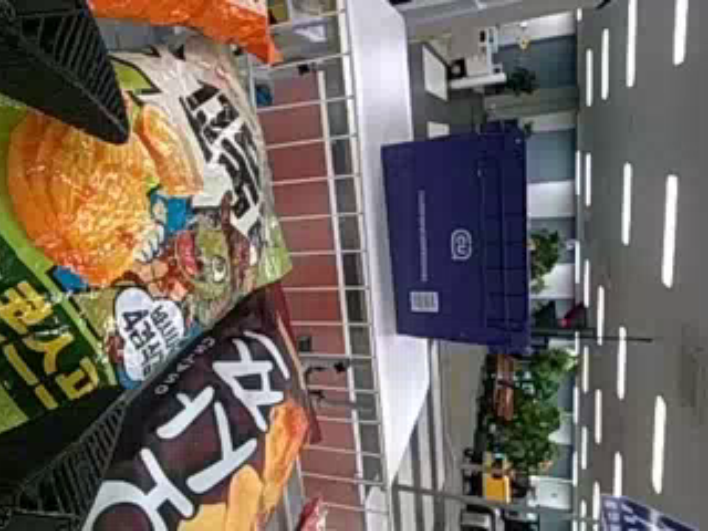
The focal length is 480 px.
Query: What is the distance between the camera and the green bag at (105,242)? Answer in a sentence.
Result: The green bag at (105,242) has a depth from the camera of 17.9 cm.
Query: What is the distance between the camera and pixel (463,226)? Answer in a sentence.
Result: Pixel (463,226) has a depth from the camera of 113.4 cm.
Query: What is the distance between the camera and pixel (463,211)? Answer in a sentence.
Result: Pixel (463,211) has a depth from the camera of 112.4 cm.
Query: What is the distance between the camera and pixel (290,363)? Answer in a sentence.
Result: Pixel (290,363) has a depth from the camera of 30.9 cm.
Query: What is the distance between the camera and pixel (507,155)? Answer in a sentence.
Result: Pixel (507,155) has a depth from the camera of 105.2 cm.
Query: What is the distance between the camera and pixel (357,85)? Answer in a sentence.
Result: Pixel (357,85) has a depth from the camera of 101.3 cm.
